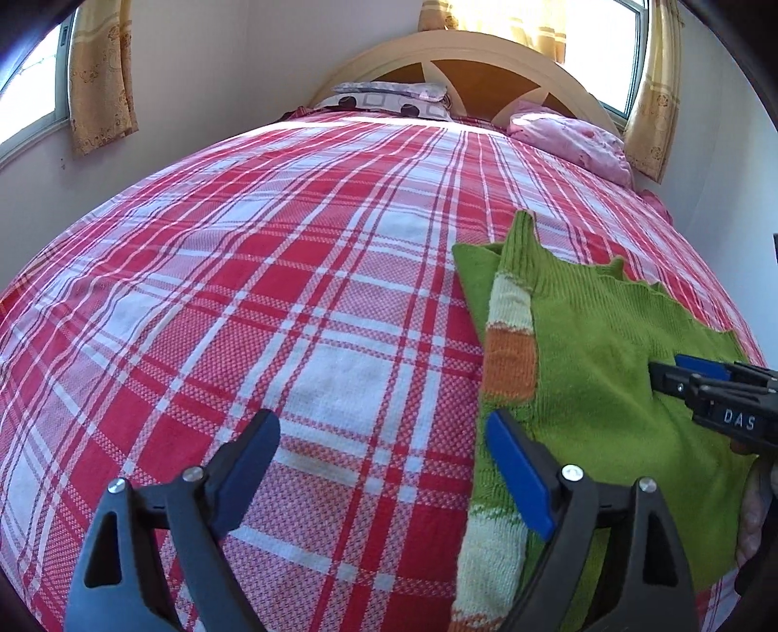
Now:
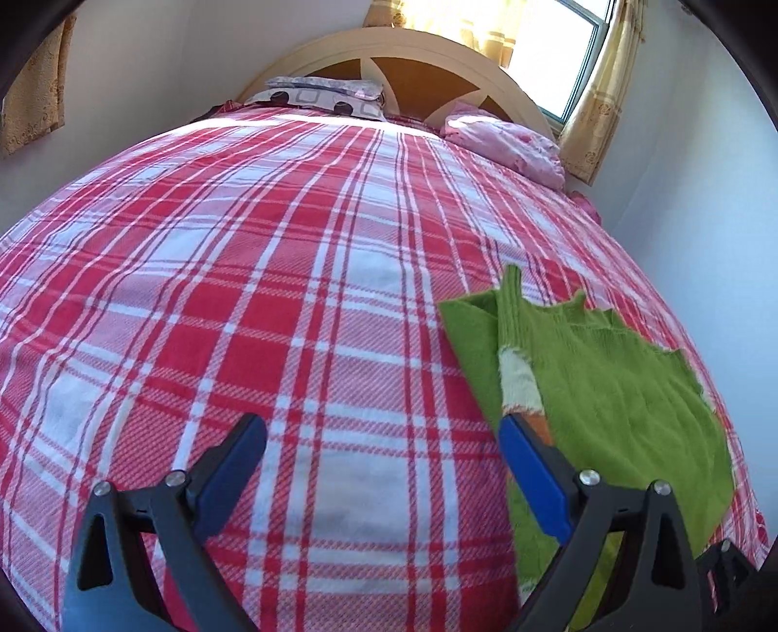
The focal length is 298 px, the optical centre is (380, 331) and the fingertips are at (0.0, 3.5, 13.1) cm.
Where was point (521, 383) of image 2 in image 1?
[508, 303]
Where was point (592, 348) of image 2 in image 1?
[621, 301]
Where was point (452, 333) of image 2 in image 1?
[461, 271]
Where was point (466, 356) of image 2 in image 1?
[469, 288]
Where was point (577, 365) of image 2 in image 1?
[597, 308]
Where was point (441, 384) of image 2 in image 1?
[445, 311]
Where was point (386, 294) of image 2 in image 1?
[410, 243]
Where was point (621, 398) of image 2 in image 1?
[648, 352]
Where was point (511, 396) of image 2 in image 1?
[494, 314]
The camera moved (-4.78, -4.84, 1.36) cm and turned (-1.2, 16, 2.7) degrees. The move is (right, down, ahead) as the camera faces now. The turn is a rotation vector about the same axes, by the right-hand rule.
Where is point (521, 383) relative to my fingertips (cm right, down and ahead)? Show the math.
Same point in image 1: (508, 303)
Lens distortion: small
With the camera's turn undone = (508, 303) rotated by (1.2, -16, -2.7) degrees = (417, 295)
Disparity in x = 417 − 521 = -104 px
Pixels from centre = 417 − 380 = 37 px
Depth = (focal length × move right − pixels from centre × move ahead) / disparity = (298 × (-4.78) − 37 × 1.36) / (-104) = (-1424.44 − 50.32) / (-104) = -1474.76 / (-104) = 14.2 cm
Right of the camera ≈ 7.4 cm
Down from the camera ≈ 2.7 cm
From the fingertips = (right, down, depth) − fingertips = (7.4, 2.7, 14.2) − (0.0, 3.5, 13.1) = (7.4, -0.8, 1.1) cm
Would closing now pinch that exact spot? no
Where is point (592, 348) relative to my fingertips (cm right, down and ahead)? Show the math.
Same point in image 1: (621, 301)
Lens distortion: too large to triangulate
Depth by eye ≈ 22.8 cm
Right of the camera ≈ 19.9 cm
Down from the camera ≈ 1.5 cm
From the fingertips = (right, down, depth) − fingertips = (19.9, 1.5, 22.8) − (0.0, 3.5, 13.1) = (19.9, -2.0, 9.7) cm
Would closing now pinch that exact spot? no
